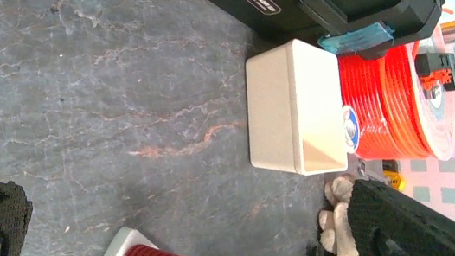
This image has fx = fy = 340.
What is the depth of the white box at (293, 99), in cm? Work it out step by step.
Actual size ~ 14.0 cm
Endpoints: (289, 42), (300, 173)
Size in the image = sqrt((300 - 289)**2 + (173 - 42)**2) = 131 px
Depth = focal length * actual size / size in the image = 340 * 14.0 / 131 = 36.3 cm
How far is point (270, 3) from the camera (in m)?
0.38
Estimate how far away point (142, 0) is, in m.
0.33
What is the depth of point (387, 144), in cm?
54.9
